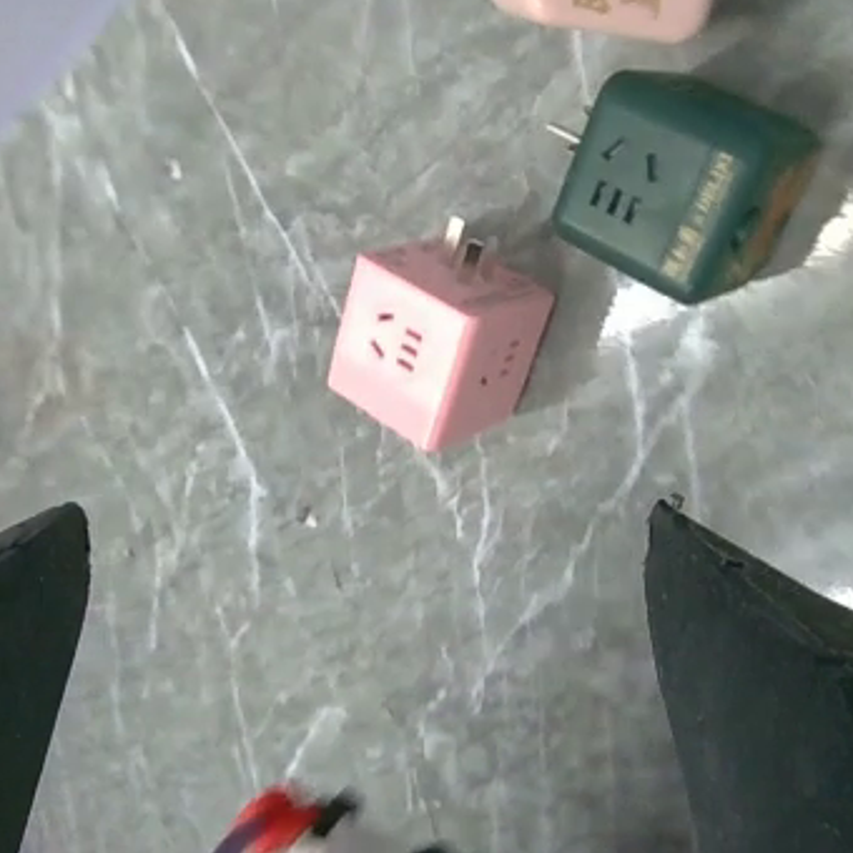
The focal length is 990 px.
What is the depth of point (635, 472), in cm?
38.9
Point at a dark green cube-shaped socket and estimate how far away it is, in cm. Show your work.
Pixel: (686, 179)
Opposite edges: (582, 133), (778, 230)
Apparent span = √((778 − 582)² + (230 − 133)²) = 219 px
True span ≈ 7.0 cm
Distance from the camera = focal length × true span ÷ apparent span = 990 × 7.0 ÷ 219 = 31.6 cm
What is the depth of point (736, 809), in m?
0.108
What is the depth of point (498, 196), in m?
0.399
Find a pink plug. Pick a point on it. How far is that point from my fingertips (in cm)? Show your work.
Where the fingertips would meet: pixel (359, 534), depth ≈ 14.9 cm
Pink plug: pixel (440, 329), depth ≈ 35.8 cm
Ahead = object depth − fingertip depth = 35.8 − 14.9 = 20.9 cm
Right of the fingertips ≈ 2.2 cm
Down from the fingertips ≈ -4.8 cm
Total distance = √(ahead² + right² + down²) = √(20.9² + 2.2² + (-4.8)²) = 21.6 cm
